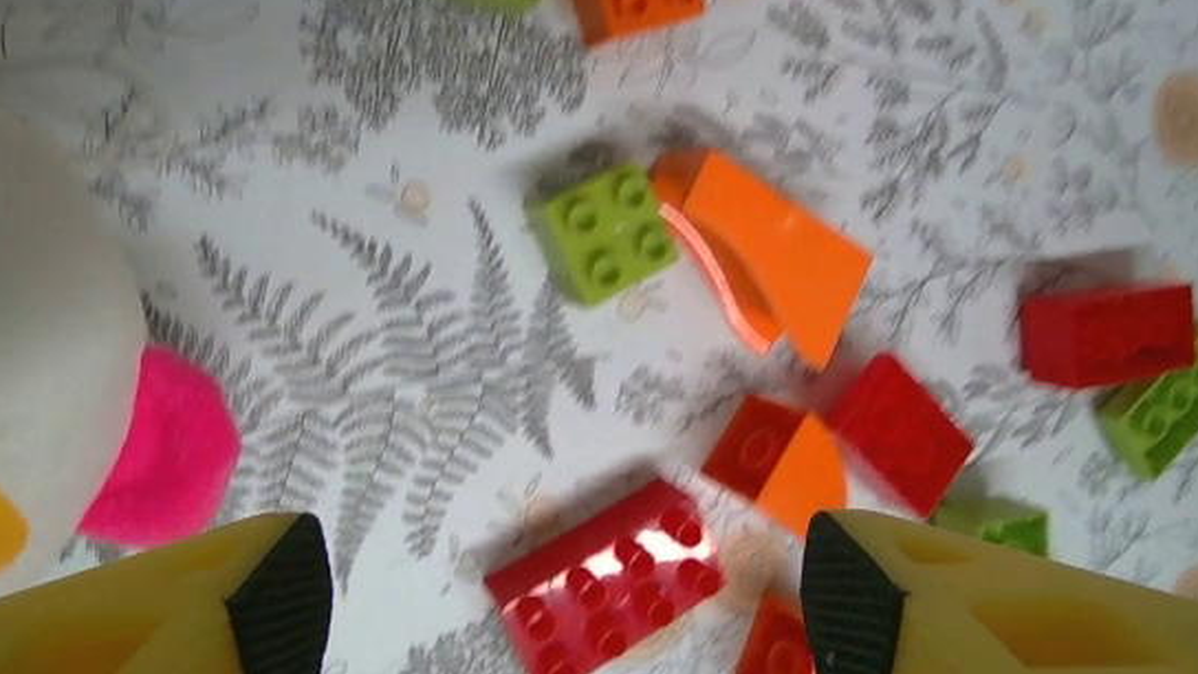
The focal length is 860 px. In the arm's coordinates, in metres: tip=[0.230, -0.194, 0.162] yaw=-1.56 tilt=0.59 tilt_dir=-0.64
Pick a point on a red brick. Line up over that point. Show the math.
Red brick: at (608, 584)
Going straight down, the gripper lands at: (357, 372)
Gap right in the picture ≈ 0.065 m
Gap up in the picture ≈ -0.062 m
Picture right, in the arm's axes = (cos(yaw), sin(yaw)) = (cos(-1.56), sin(-1.56)) = (0.011, -1.000)
Picture up, in the arm's axes = (-sin(yaw), cos(yaw)) = (1.000, 0.011)
Move = gap right × picture right + gap up × picture up = 0.065 × (0.011, -1.000) + (-0.062) × (1.000, 0.011) = (-0.061, -0.066) m
Goal = tip + move = (0.230, -0.194) + (-0.061, -0.066) = (0.169, -0.260) m
Length of the move = √((-0.061)² + (-0.066)²) = 0.090 m
Already lined up (within 0.02 m)? 0.090 ≥ 0.02, so no
